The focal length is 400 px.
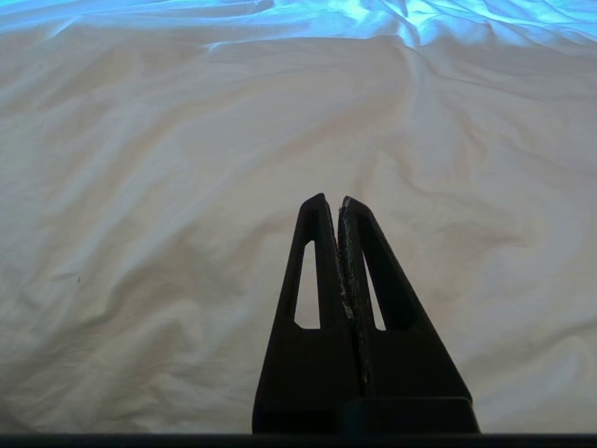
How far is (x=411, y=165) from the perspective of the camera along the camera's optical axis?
0.31 m

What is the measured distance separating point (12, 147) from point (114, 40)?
0.18m

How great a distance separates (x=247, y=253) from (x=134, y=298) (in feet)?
0.29

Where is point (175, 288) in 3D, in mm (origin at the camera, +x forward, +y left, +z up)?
(280, 85, -45)

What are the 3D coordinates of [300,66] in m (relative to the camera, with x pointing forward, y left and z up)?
(0.418, -0.002, 0.163)

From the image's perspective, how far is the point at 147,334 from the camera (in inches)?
11.04

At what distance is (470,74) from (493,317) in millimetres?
266

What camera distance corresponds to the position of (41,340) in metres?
0.28

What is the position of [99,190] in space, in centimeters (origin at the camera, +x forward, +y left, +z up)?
(30.7, 15.1, 2.5)

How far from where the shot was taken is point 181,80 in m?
0.40

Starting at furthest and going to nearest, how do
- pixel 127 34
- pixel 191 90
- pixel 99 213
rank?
pixel 127 34 > pixel 191 90 > pixel 99 213

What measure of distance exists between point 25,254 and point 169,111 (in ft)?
0.54

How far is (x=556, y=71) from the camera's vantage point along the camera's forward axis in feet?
1.31

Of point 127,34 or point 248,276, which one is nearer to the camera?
point 248,276

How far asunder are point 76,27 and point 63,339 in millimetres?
357

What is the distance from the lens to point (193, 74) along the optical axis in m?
0.41

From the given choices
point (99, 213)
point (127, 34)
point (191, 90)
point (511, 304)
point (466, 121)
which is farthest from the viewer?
point (127, 34)

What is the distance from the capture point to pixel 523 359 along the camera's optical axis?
0.790ft

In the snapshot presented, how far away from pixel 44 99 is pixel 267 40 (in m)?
0.26

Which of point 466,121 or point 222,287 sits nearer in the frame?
point 222,287

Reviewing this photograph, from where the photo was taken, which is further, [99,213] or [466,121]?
[466,121]

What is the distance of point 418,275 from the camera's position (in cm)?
26.7

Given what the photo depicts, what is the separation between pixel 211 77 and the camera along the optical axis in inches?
16.00
